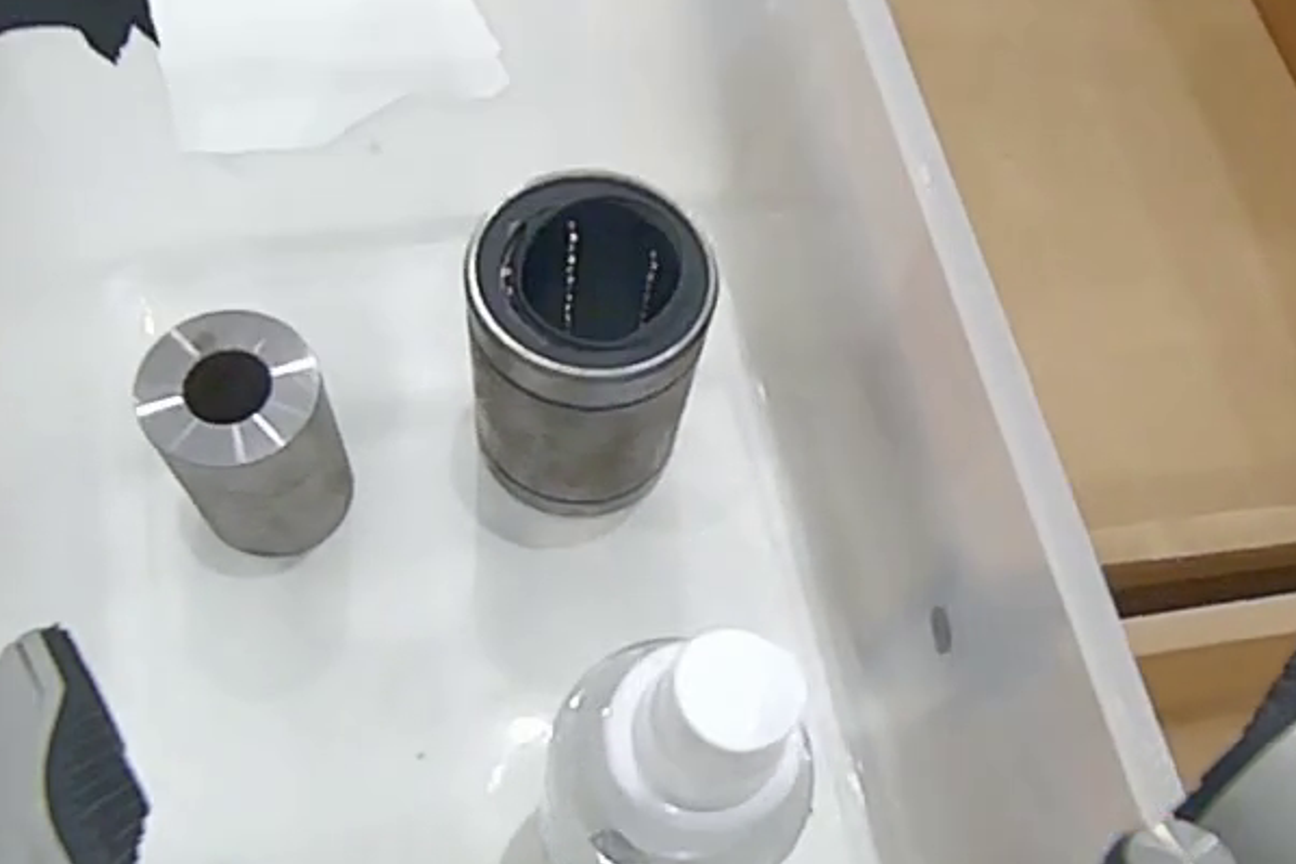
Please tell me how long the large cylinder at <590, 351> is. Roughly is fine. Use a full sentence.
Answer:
Based on the photo, the length of the large cylinder at <590, 351> is estimated at 8 cm.
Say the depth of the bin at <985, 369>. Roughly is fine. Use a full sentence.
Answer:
Relative to the camera, the bin at <985, 369> sits at a depth of 18 cm.
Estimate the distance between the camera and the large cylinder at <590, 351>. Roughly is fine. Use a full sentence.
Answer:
Relative to the camera, the large cylinder at <590, 351> sits at a depth of 21 cm.
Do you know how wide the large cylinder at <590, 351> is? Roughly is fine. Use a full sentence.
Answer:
In reality, the large cylinder at <590, 351> is 5 cm wide.
